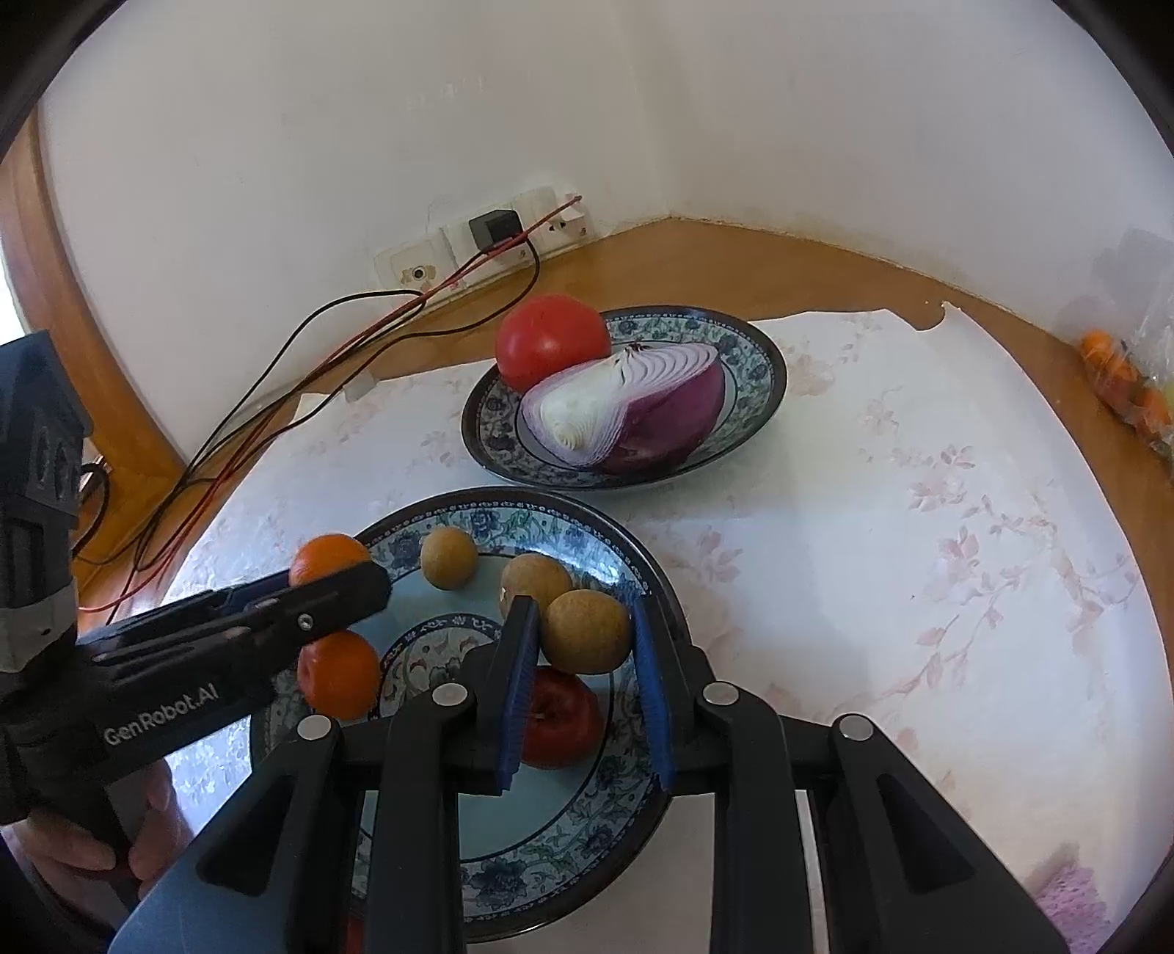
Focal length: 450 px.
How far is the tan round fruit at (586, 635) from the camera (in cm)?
11.8
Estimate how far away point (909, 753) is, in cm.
9.2
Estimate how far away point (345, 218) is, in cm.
37.7
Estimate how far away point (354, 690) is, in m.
0.13
